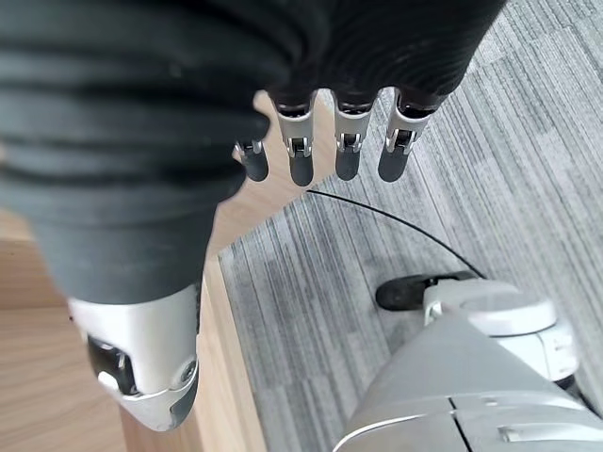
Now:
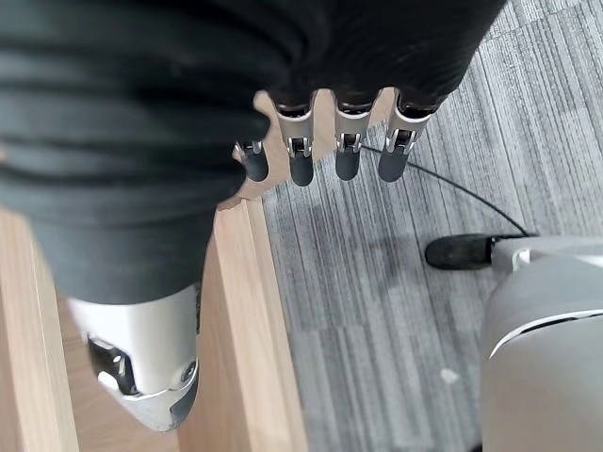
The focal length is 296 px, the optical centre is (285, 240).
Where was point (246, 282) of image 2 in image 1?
[206, 343]
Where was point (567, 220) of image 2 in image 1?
[494, 256]
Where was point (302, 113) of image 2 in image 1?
on the gripper
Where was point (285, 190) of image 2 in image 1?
[240, 247]
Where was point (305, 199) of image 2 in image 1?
[260, 254]
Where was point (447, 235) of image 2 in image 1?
[392, 279]
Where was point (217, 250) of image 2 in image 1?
hidden
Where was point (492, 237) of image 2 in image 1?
[430, 279]
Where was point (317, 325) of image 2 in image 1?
[281, 380]
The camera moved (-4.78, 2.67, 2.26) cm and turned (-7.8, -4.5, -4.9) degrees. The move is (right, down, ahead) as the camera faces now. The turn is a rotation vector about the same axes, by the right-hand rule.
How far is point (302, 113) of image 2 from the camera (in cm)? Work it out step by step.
In image 1: it moves with the camera, so can't triangulate
Depth: about 12.9 cm
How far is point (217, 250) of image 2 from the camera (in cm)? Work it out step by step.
In image 1: hidden, so can't triangulate
Depth: about 73.3 cm
